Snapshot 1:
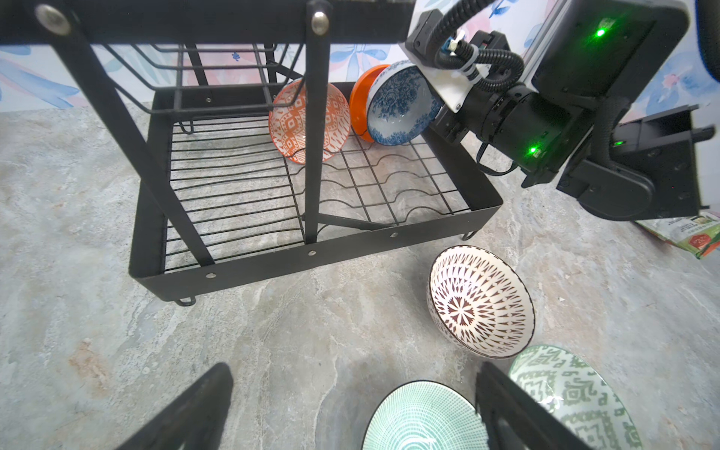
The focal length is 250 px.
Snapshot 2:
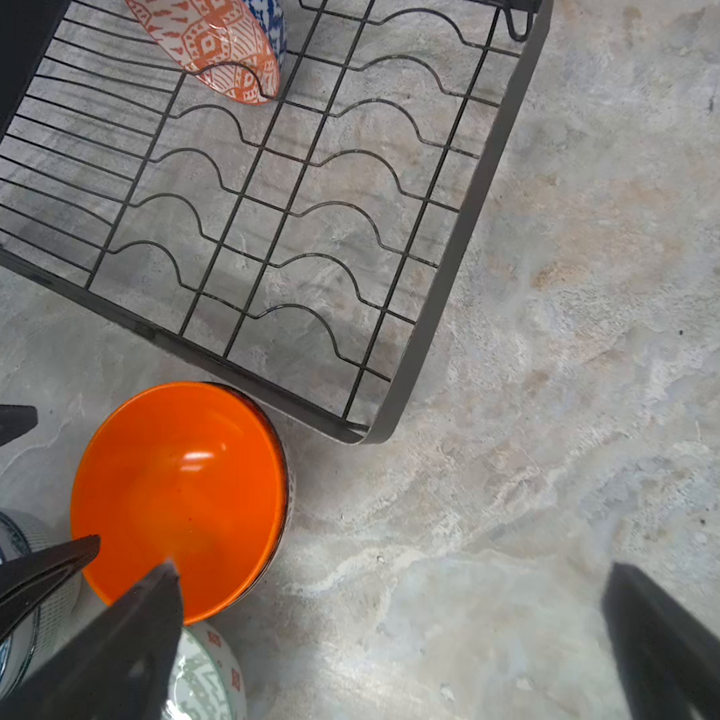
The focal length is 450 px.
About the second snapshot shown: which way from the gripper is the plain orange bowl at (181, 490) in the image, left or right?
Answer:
left
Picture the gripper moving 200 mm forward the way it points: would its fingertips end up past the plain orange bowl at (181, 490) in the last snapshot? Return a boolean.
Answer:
true
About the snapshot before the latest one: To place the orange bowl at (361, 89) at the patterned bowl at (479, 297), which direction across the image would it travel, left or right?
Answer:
right
